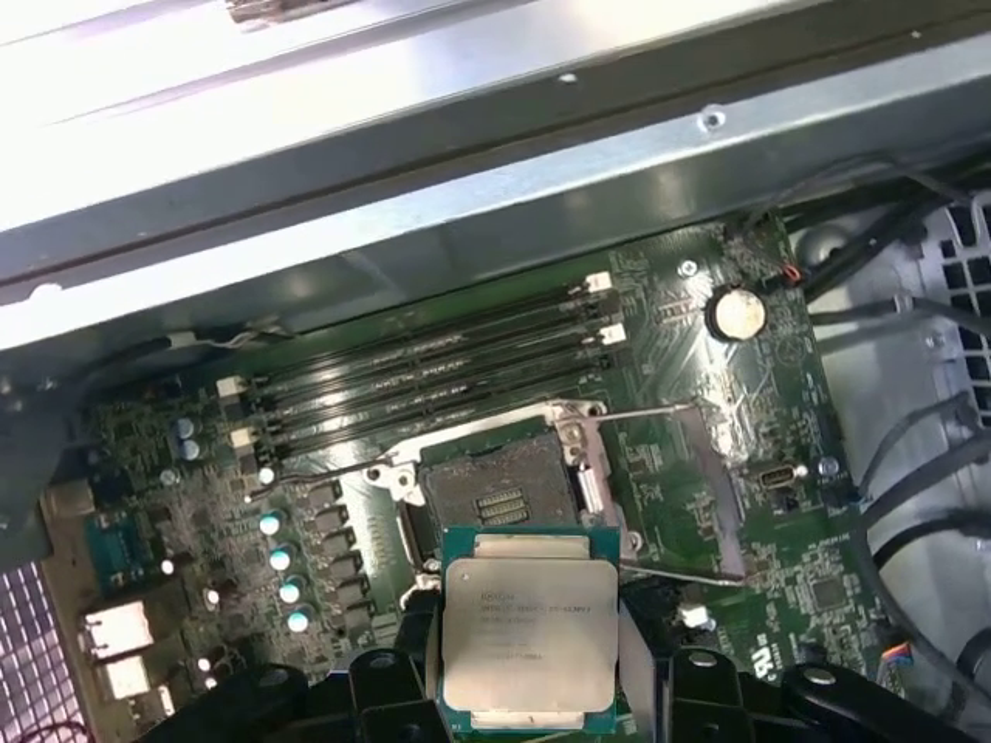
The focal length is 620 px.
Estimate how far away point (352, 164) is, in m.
0.101
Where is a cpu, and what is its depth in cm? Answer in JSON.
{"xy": [527, 629], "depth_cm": 15.0}
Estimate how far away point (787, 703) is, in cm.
10.5
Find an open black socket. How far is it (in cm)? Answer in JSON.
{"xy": [496, 488], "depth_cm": 25.1}
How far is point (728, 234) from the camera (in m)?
0.251
